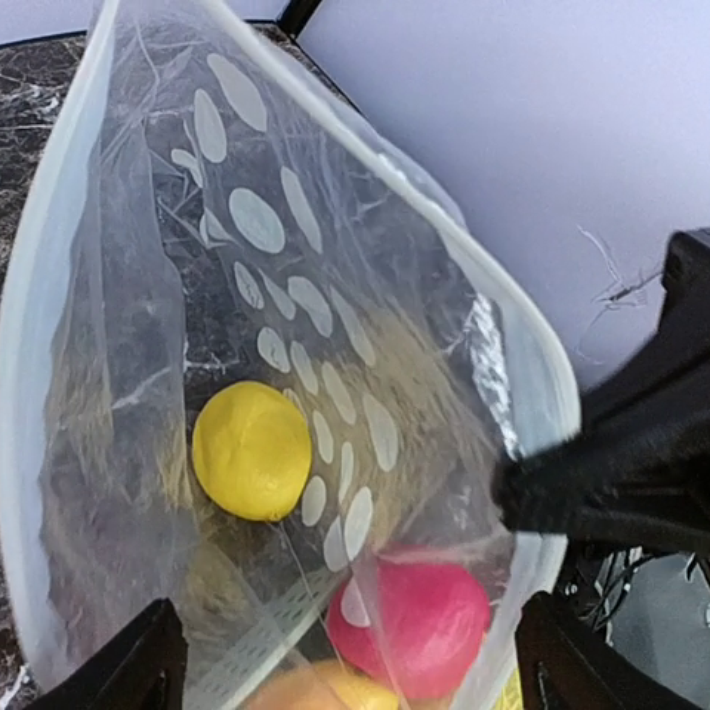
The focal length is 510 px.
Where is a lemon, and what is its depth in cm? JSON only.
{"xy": [253, 447], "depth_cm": 27.2}
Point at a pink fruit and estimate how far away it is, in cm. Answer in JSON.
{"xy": [434, 610], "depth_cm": 19.8}
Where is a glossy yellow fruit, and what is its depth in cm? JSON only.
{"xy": [318, 687], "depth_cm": 19.5}
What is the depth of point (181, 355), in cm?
32.8
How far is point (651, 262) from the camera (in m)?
0.528
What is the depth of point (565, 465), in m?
0.089
